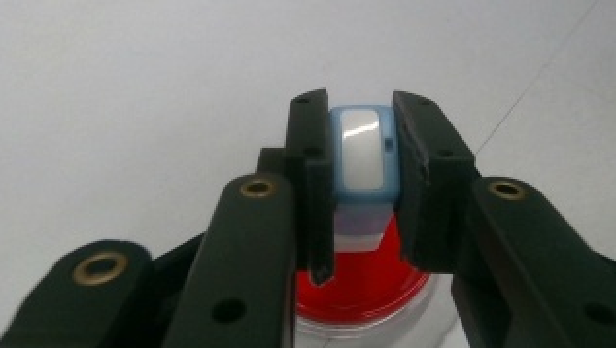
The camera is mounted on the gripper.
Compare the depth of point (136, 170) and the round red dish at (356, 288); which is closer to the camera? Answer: the round red dish at (356, 288)
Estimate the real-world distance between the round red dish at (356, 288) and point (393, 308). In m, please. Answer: 0.014 m
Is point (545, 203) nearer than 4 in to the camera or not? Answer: yes
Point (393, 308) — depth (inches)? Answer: 5.5 in
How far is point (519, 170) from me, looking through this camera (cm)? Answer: 18.6 cm
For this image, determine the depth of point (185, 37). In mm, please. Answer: 226 mm
